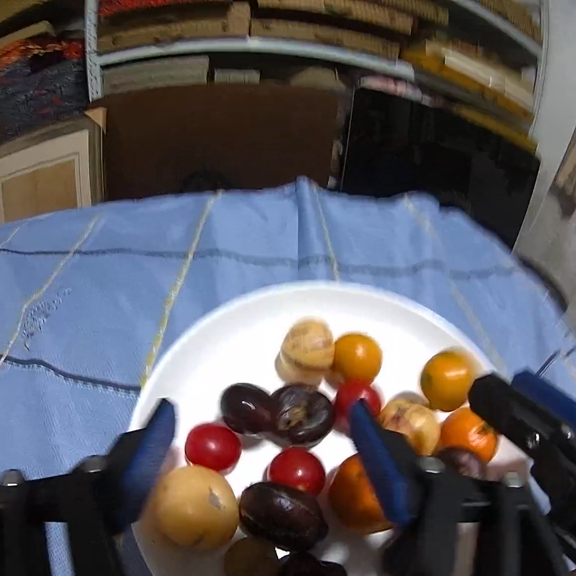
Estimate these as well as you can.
Q: If you stretched a string from the dark cherry at (248, 406) straight to the white plate at (231, 346), how long would it be (inches)?
A: Approximately 2.2 in
Q: From this photo, how wide is the dark cherry at (248, 406) (inches)?
A: Approximately 1.1 in
